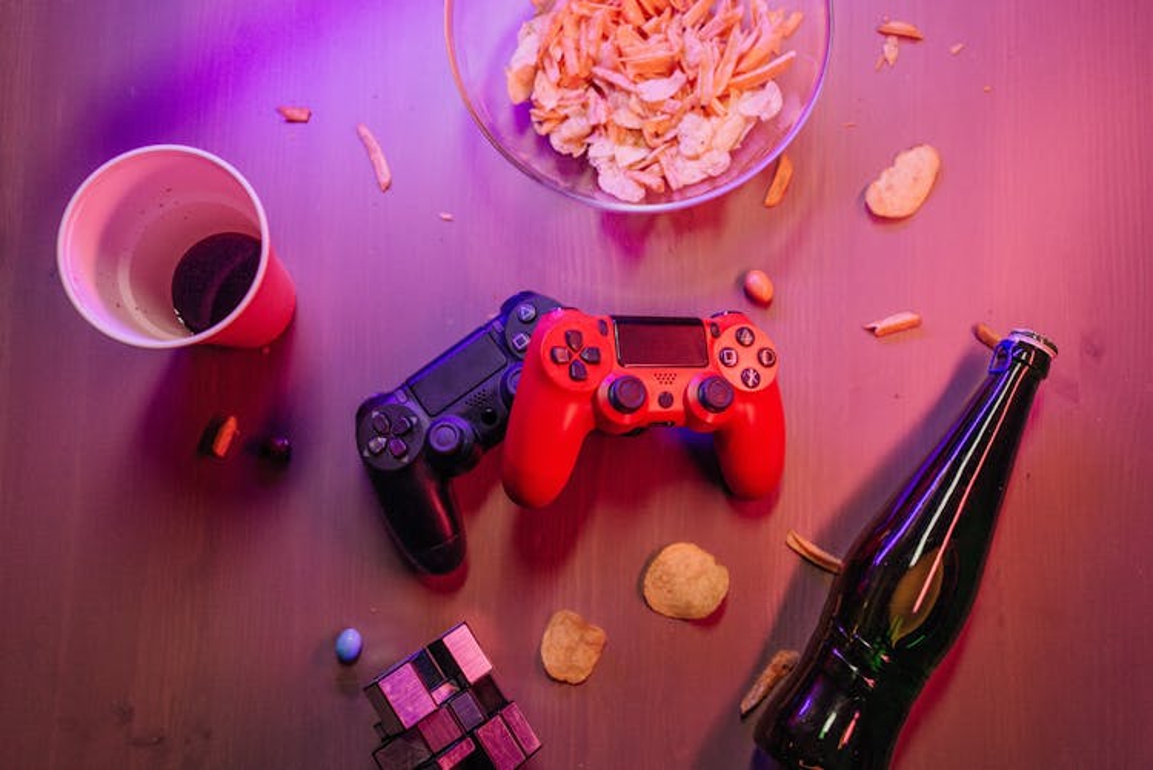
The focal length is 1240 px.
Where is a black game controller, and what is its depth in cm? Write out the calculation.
Location: (443, 431)
Endpoints: (394, 538), (514, 295)
Apparent span = sqrt((514 - 394)^2 + (538 - 295)^2) = 271 px
Actual span ≈ 14.8 cm
Distance from the camera = focal length * actual span / apparent span = 1240 * 14.8 / 271 = 67.7 cm
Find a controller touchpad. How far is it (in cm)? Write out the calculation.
Location: (457, 372)
Endpoints: (417, 400), (497, 346)
Apparent span = sqrt((497 - 417)^2 + (400 - 346)^2) = 97 px
Actual span ≈ 5.3 cm
Distance from the camera = focal length * actual span / apparent span = 1240 * 5.3 / 97 = 67.8 cm
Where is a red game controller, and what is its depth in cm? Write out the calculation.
Location: (644, 397)
Endpoints: (515, 403), (777, 388)
Apparent span = sqrt((777 - 515)^2 + (403 - 388)^2) = 262 px
Actual span ≈ 14.0 cm
Distance from the camera = focal length * actual span / apparent span = 1240 * 14.0 / 262 = 66.3 cm
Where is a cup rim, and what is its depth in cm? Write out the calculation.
Location: (142, 338)
Endpoints: (57, 271), (266, 225)
Apparent span = sqrt((266 - 57)^2 + (271 - 225)^2) = 214 px
Actual span ≈ 10.8 cm
Distance from the camera = focal length * actual span / apparent span = 1240 * 10.8 / 214 = 62.6 cm
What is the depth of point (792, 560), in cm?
72.4
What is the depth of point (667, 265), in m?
0.735
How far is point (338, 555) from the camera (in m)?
0.707
